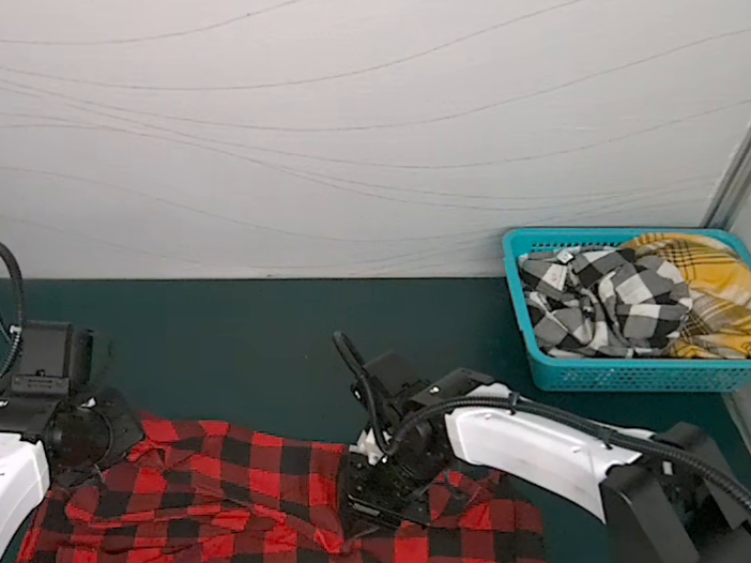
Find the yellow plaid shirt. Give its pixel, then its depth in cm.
(727, 315), 105.3 cm
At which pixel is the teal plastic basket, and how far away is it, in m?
(643, 310), 1.061 m
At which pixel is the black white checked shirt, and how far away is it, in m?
(585, 301), 1.116 m
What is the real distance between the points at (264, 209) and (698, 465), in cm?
75.1
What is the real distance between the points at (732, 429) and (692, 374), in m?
0.108
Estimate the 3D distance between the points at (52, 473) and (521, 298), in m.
0.713
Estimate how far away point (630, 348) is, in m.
1.075
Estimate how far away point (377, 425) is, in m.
0.806
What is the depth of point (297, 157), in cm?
112.4
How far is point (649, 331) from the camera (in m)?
1.057
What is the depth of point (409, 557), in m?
0.932
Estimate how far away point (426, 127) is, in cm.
106.9
